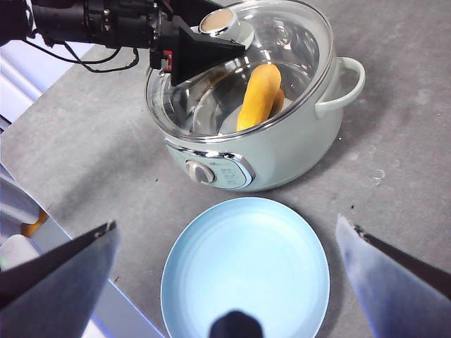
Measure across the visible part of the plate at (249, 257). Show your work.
Physical size ≈ 19.9 cm
Opposite edges: (164, 267), (328, 267)
Size in pixels = 328 - 164 = 164 px
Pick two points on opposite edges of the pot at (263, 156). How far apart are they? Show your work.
Physical size ≈ 23.8 cm
Opposite edges: (178, 165), (332, 33)
Size in pixels = √((332 - 178)² + (165 - 33)²) = 203 px
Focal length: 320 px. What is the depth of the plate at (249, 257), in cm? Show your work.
Depth = focal length · physical size / size in pixels = 320 · 19.9 / 164 = 38.8 cm
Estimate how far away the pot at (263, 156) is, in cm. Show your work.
Depth = focal length · physical size / size in pixels = 320 · 23.8 / 203 = 37.5 cm
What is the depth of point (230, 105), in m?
0.508
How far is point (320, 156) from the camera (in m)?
0.401
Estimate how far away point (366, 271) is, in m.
0.107
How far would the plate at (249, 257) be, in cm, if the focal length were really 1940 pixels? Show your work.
Depth = focal length · physical size / size in pixels = 1940 · 19.9 / 164 = 235.4 cm
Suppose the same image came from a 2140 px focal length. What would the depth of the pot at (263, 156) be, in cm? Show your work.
Depth = focal length · physical size / size in pixels = 2140 · 23.8 / 203 = 250.9 cm
